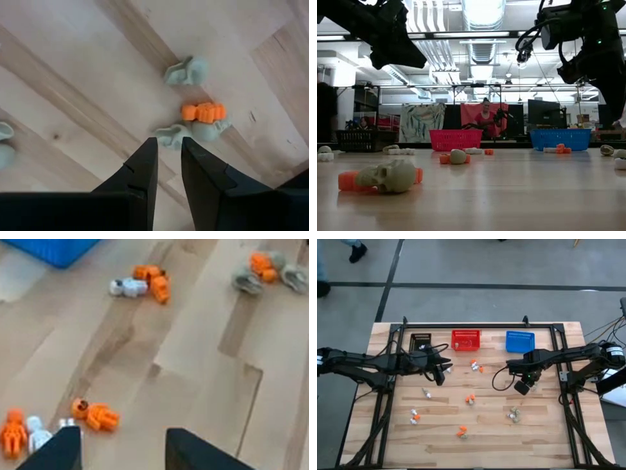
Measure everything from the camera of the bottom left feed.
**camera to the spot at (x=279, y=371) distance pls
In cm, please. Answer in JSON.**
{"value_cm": 41.9}

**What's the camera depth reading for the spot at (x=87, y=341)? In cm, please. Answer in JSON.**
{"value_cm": 39.1}

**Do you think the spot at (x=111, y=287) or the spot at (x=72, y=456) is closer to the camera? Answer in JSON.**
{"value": "spot at (x=72, y=456)"}

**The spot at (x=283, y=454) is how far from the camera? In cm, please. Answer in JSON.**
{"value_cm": 35.9}

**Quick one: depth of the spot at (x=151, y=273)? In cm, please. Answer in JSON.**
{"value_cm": 44.7}

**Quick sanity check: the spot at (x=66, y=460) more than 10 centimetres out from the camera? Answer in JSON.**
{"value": false}

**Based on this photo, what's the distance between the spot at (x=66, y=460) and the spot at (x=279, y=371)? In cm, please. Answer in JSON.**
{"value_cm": 35.7}

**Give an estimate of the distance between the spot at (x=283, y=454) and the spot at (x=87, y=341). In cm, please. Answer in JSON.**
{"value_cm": 17.7}

